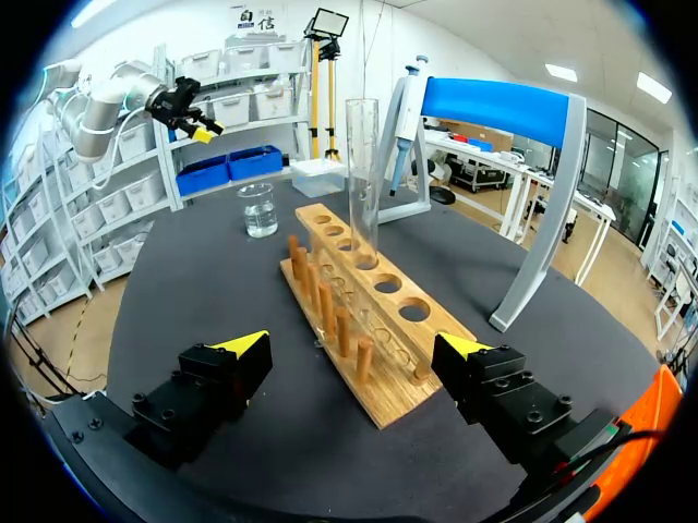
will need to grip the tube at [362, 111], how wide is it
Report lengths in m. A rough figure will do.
About 0.02 meters

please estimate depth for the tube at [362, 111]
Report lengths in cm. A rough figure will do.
About 11 centimeters

